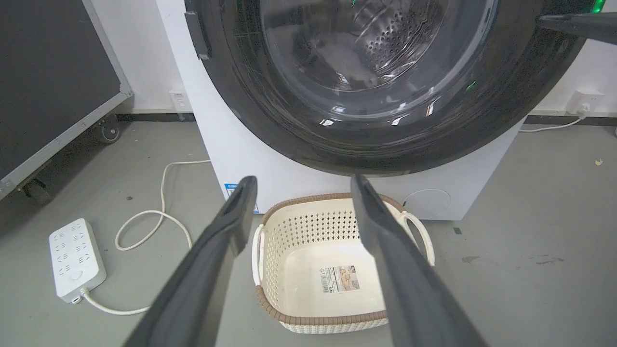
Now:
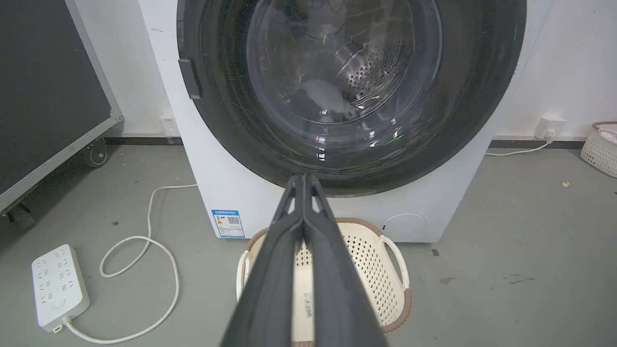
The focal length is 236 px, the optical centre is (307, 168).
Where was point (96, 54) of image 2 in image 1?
[102, 26]
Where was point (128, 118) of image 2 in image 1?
[138, 93]
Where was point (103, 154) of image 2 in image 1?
[115, 131]
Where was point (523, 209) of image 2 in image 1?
[552, 188]
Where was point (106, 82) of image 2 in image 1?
[114, 55]
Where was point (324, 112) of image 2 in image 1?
[342, 78]
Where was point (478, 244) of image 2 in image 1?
[503, 223]
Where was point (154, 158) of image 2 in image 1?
[165, 134]
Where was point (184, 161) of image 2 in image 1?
[196, 137]
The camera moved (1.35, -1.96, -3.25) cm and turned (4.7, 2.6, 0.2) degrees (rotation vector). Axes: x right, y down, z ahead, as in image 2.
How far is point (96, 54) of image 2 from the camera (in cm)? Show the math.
Match in image 1: (102, 26)
Lens distortion: too large to triangulate
Estimated depth ≈ 90.5 cm
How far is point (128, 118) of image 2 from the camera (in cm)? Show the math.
Match in image 1: (138, 93)
Lens distortion: small
Corrected for the turn = (138, 93) rotated by (-4.7, -2.6, -0.2) degrees = (125, 112)
Parallax in y = 112 − 118 = -6 px, too small to triangulate
Estimated depth ≈ 107.2 cm
